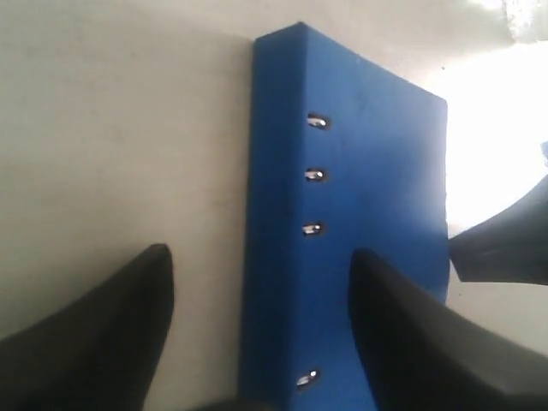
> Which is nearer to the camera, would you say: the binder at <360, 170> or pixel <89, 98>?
Pixel <89, 98>.
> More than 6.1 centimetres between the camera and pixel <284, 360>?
Yes.
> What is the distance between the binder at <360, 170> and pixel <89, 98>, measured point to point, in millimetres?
~98 millimetres.
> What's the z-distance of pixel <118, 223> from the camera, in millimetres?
~120 millimetres.
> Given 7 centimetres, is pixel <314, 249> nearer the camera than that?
No.
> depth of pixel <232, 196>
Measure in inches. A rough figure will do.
~6 inches.
